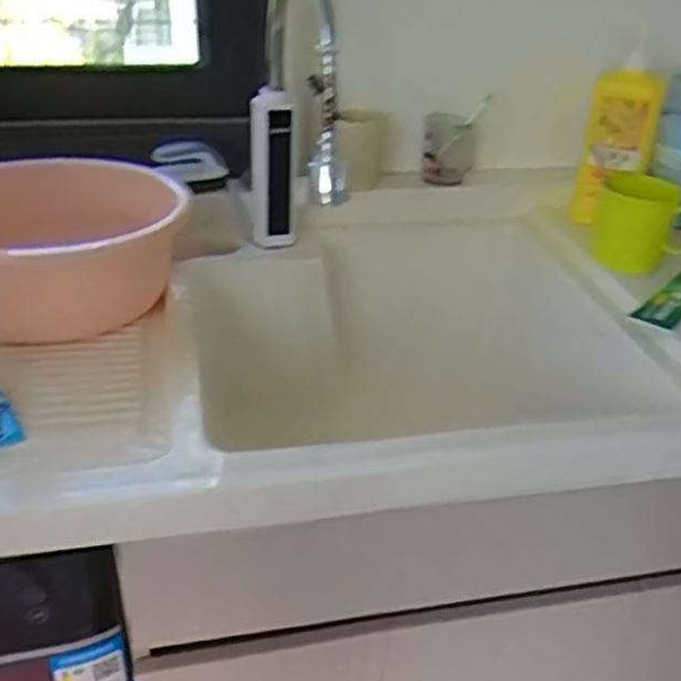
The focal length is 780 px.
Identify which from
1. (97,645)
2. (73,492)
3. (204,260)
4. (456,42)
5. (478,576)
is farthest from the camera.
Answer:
(456,42)

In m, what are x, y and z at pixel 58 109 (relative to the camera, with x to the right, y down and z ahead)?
(-0.404, -0.330, 1.117)

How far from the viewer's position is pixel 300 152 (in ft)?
3.518

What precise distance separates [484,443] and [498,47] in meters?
0.653

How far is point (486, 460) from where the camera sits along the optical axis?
751 millimetres

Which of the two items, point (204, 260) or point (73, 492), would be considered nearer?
point (73, 492)

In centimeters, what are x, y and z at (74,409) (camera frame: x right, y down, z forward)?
(-26.3, 6.8, 77.9)

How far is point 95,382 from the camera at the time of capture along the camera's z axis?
82.3 centimetres

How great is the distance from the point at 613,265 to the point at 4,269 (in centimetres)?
84.4

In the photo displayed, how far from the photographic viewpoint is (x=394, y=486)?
717 mm

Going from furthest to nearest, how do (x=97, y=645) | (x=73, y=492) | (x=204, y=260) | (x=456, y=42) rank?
(x=456, y=42), (x=204, y=260), (x=97, y=645), (x=73, y=492)

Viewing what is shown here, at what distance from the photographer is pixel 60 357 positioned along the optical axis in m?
0.856

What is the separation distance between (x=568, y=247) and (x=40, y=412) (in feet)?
2.361

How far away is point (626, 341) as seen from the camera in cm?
93.5

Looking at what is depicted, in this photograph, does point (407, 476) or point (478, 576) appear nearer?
point (407, 476)

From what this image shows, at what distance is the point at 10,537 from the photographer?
668 mm

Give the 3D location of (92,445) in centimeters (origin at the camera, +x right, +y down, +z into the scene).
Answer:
(-23.5, 9.9, 74.4)

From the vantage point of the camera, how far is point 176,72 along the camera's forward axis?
1.267m

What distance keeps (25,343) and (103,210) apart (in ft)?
0.646

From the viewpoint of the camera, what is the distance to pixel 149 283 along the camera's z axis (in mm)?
955

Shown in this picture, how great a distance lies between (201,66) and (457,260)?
511 millimetres

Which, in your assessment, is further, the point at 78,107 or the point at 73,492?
the point at 78,107

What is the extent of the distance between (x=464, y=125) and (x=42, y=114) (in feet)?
2.000
